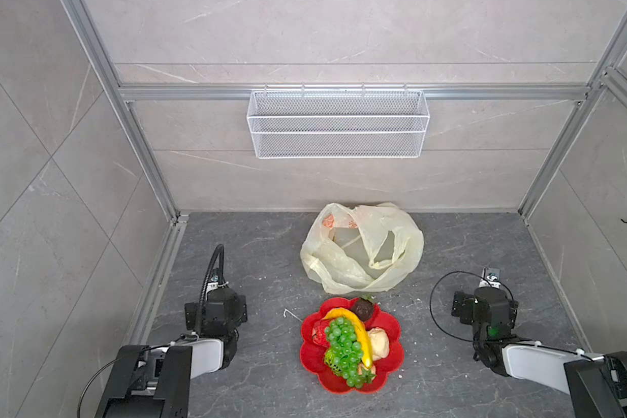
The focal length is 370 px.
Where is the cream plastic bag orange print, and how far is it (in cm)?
(370, 248), 101.3 cm
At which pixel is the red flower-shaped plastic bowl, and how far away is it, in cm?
(313, 357), 86.3 cm
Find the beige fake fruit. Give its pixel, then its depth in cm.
(379, 340), 87.3 cm
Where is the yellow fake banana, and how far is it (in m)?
(366, 355), 0.820 m
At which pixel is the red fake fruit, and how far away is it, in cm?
(319, 329), 88.1 cm
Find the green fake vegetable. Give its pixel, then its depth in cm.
(344, 355), 81.4 cm
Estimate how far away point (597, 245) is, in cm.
95.2
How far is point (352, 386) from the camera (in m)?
0.82
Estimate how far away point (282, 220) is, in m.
1.21
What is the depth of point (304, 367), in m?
0.84
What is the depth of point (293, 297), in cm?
102.5
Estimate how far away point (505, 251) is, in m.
1.13
